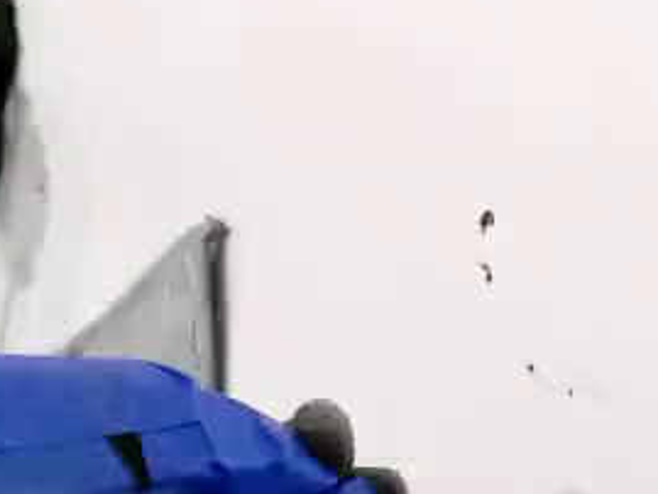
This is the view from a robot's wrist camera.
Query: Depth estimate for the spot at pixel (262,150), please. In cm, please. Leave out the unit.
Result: 28.5
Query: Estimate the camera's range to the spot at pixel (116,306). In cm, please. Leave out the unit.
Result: 37.9
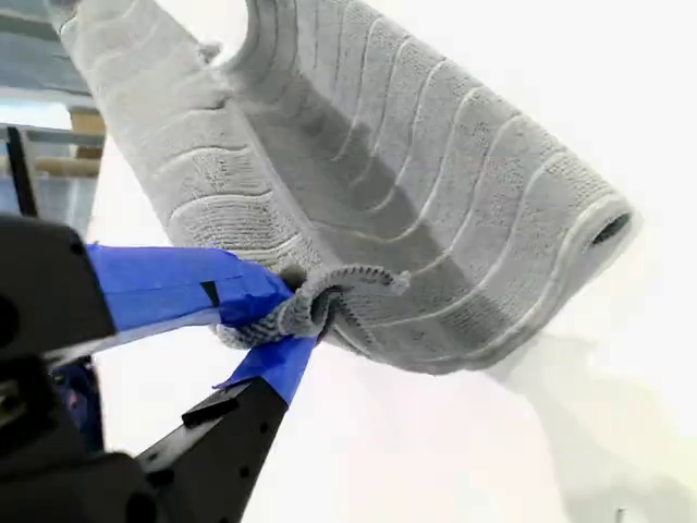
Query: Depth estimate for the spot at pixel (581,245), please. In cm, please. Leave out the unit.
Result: 18.4
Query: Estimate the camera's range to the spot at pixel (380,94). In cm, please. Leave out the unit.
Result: 26.4
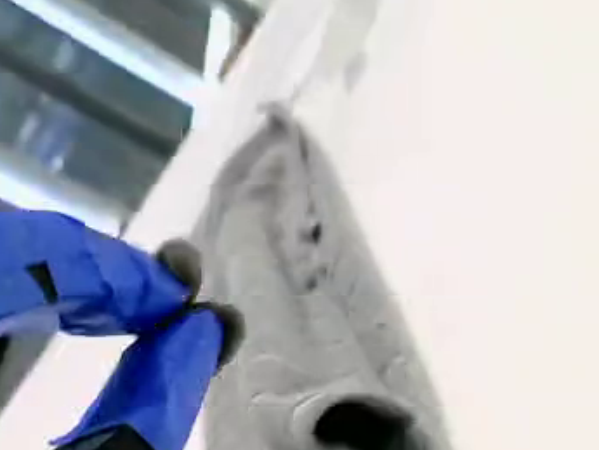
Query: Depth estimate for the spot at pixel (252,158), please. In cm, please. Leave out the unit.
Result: 45.3
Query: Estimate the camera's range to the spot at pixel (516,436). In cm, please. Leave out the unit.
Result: 20.9
